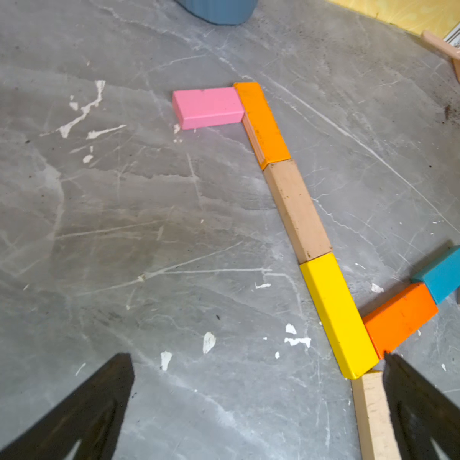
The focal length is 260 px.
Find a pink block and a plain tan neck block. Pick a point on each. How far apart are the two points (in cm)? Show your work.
Pink block: at (203, 107), depth ~ 22.8 cm
Plain tan neck block: at (310, 242), depth ~ 22.2 cm
Gap in the image plane ~ 14.5 cm
Depth gap = 22.8 - 22.2 = 0.6 cm
Straight-line distance = sqrt(gap in the image plane**2 + depth gap**2) = sqrt(14.5**2 + 0.6**2) = 14.5 cm
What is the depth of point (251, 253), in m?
0.21
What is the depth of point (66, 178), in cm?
18.5
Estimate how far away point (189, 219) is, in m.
0.21
